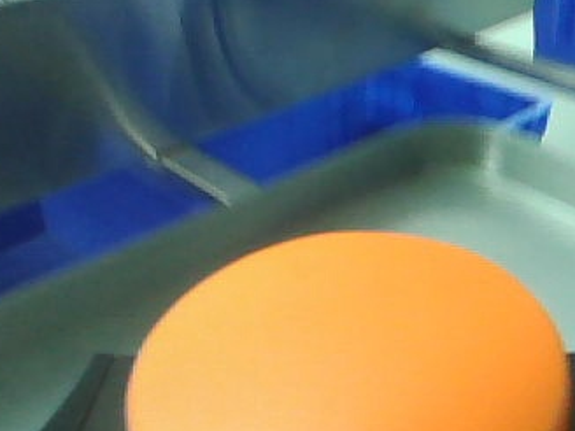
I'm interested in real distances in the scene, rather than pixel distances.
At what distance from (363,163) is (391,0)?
23.2 centimetres

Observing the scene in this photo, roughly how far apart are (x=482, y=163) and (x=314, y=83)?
20.2 centimetres

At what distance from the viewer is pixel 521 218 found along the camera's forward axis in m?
0.30

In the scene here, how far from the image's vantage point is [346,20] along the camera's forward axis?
51.0cm

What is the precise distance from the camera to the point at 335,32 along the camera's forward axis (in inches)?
19.99

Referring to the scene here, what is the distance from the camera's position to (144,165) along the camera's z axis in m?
0.45

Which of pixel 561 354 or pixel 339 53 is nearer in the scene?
pixel 561 354

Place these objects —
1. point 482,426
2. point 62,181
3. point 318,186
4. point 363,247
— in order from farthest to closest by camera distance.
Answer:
point 62,181 → point 318,186 → point 363,247 → point 482,426

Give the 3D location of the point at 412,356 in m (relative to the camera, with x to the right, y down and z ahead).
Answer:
(0.012, 0.013, 0.080)

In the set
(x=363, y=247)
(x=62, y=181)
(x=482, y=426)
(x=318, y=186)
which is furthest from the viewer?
(x=62, y=181)

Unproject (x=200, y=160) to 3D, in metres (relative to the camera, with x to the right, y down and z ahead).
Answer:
(-0.044, -0.028, 0.447)

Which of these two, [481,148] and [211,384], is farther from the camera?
[481,148]

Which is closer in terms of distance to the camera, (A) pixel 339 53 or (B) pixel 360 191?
(B) pixel 360 191

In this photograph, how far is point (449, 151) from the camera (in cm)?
33.7

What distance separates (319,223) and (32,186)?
165 millimetres

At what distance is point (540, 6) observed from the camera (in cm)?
44.8

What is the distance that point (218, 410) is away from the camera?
0.08 metres

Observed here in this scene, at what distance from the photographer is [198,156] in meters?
0.45

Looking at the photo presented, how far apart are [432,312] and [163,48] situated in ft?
1.22

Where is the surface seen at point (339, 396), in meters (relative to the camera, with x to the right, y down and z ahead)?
(0.005, 0.016, 0.077)

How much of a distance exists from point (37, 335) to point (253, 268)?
188mm

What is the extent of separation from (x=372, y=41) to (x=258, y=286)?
45.7 centimetres

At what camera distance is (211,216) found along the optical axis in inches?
11.89
